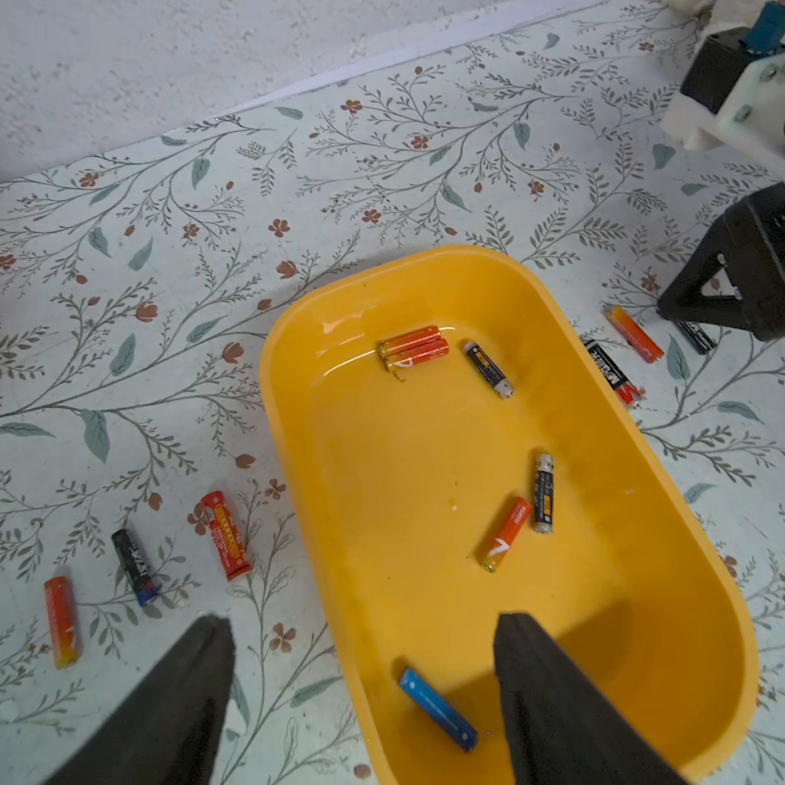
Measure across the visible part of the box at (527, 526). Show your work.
Real size ≈ 16.7 cm
Edges: (318, 590), (673, 482)
Size in the image = √((673 - 318)² + (590 - 482)²) = 371 px
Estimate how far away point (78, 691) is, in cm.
23.0
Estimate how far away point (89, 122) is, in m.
0.380
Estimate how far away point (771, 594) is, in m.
0.242
